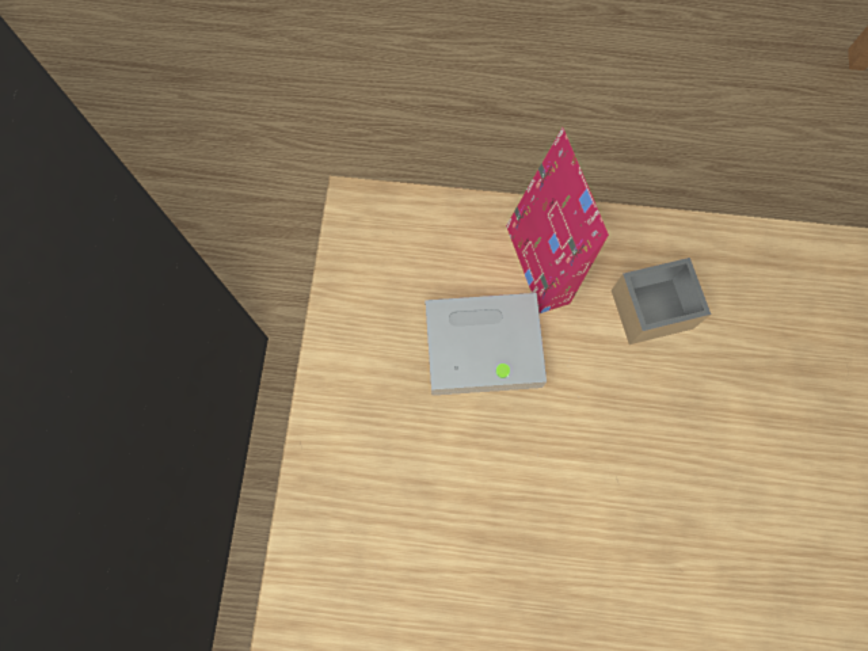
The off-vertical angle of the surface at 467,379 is 89°.
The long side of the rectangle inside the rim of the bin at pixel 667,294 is 69 mm.
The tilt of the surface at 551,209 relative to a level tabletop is 79°.
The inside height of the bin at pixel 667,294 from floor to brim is 53 mm.
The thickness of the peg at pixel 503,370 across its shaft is 16 mm.
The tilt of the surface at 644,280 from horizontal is 89°.
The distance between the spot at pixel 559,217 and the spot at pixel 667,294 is 202 mm.
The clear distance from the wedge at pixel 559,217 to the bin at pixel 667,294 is 53 mm.
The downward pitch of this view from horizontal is 74°.
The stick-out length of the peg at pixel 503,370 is 7 mm.
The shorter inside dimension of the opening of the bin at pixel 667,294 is 58 mm.
